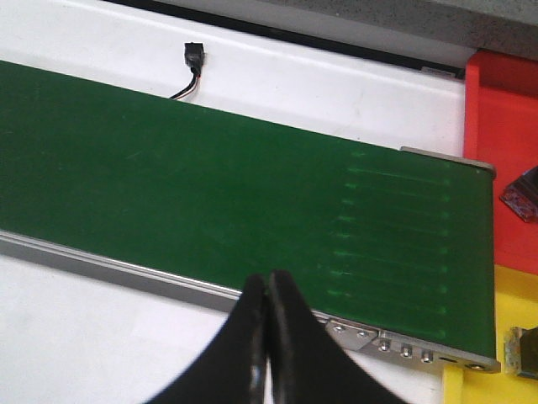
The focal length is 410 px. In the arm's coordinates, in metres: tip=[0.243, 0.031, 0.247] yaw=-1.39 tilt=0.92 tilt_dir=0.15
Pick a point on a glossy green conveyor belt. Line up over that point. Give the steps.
Glossy green conveyor belt: pixel (204, 194)
Going straight down, the gripper lands at: (269, 387)
Error right in the image ≈ -0.048 m
Error up in the image ≈ 0.135 m
Image right, in the arm's axes = (cos(yaw), sin(yaw)) = (cos(-1.39), sin(-1.39)) = (0.180, -0.984)
Image up, in the arm's axes = (-sin(yaw), cos(yaw)) = (0.984, 0.180)
Move = error right · image right + error up · image up = -0.048 · (0.180, -0.984) + 0.135 · (0.984, 0.180) = (0.124, 0.072) m
New position = tip + move = (0.243, 0.031) + (0.124, 0.072) = (0.367, 0.103) m
Distance to move = √(0.124² + 0.072²) = 0.143 m
Already lined up (within 0.02 m)? 0.143 ≥ 0.02, so no
